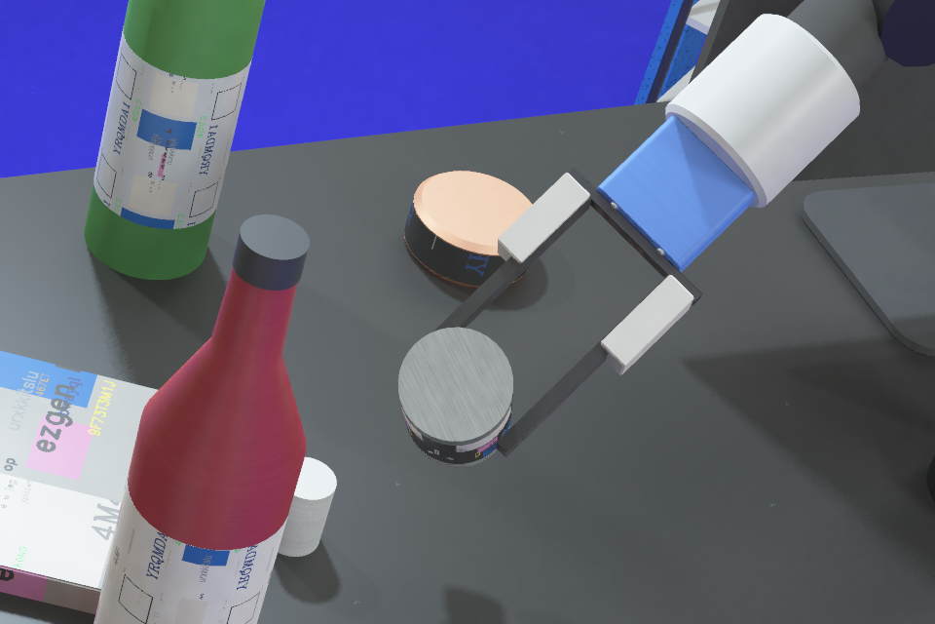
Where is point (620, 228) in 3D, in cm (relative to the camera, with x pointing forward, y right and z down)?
(121.2, 7.9, -4.3)

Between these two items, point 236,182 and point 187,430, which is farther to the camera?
point 236,182

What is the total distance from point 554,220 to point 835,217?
19.38 inches

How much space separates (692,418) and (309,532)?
11.72 inches

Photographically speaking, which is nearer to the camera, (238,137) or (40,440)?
(40,440)

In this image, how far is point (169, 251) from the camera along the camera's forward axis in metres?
1.409

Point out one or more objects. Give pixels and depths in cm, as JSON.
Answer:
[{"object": "bottle", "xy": [456, 396], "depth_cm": 112.7}]

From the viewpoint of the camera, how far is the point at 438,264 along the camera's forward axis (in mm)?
1485

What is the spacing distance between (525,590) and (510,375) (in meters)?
0.210

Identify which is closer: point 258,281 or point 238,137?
point 258,281

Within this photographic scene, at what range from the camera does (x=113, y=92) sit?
136.6cm

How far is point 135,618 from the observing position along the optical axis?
1087mm

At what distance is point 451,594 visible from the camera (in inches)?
50.43

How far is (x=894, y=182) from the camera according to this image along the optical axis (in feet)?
5.645

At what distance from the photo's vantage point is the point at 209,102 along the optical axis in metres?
1.344

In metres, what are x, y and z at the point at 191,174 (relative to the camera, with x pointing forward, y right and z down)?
(1.375, -0.162, -0.081)

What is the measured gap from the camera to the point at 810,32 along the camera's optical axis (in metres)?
1.211

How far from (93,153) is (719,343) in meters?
1.675
